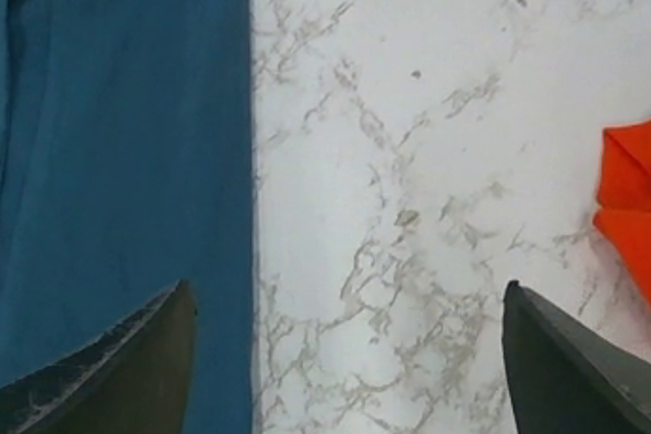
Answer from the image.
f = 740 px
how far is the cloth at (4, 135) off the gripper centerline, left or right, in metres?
Just about 0.173 metres left.

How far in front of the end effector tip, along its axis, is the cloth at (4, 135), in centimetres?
18.5 centimetres from the fingertips.

